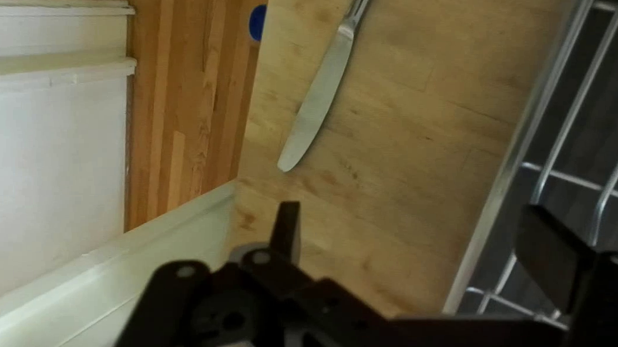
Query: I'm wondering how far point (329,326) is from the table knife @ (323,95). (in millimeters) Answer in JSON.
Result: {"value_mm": 264}
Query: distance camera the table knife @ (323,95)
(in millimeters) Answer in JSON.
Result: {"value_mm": 332}
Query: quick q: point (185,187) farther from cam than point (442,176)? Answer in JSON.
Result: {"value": true}
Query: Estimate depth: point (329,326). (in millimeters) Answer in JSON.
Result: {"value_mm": 84}
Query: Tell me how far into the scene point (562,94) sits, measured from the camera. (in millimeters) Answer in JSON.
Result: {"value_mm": 258}
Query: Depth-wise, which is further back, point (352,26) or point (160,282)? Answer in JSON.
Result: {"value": "point (352,26)"}
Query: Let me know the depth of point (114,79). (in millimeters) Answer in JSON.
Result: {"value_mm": 1631}
